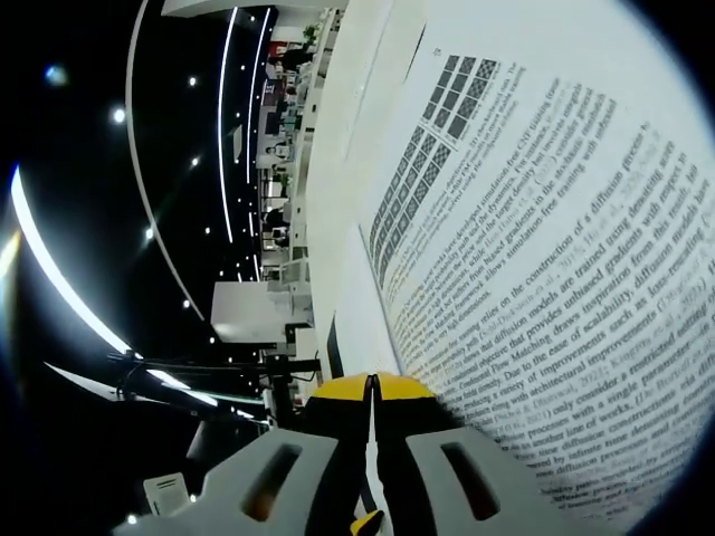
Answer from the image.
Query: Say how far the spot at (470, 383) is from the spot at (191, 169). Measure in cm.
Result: 476.0
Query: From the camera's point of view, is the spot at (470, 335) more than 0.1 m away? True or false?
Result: False
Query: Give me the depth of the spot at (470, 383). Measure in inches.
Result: 2.7
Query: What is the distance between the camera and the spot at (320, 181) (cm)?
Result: 50.7
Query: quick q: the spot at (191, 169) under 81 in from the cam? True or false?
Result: False
